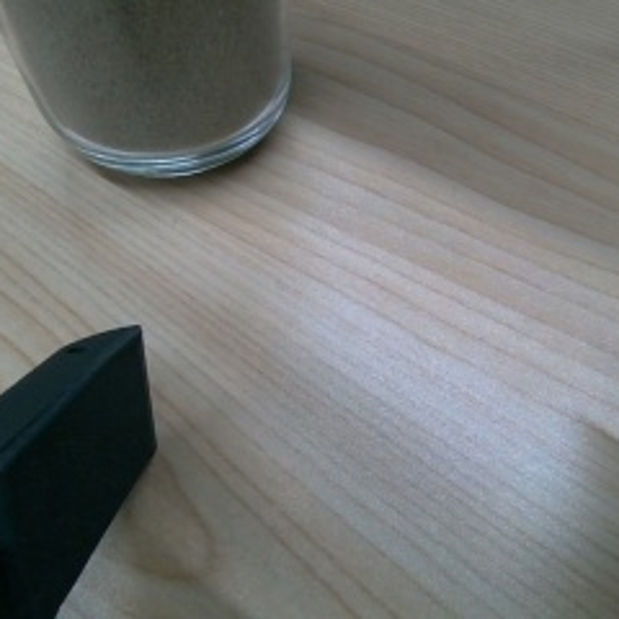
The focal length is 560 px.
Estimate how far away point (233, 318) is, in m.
0.144
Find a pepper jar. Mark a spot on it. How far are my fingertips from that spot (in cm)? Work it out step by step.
Where the fingertips would meet: pixel (396, 341), depth ~ 11.2 cm
Pepper jar: pixel (156, 78), depth ~ 14.1 cm
Forward = object depth - fingertip depth = 14.1 - 11.2 = 2.9 cm
Right of the fingertips ~ -5.8 cm
Down from the fingertips ~ -6.5 cm
Distance = sqrt(forward**2 + right**2 + down**2) = sqrt(2.9**2 + (-5.8)**2 + (-6.5)**2) = 9.2 cm
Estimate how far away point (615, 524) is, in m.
0.118
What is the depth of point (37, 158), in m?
0.175
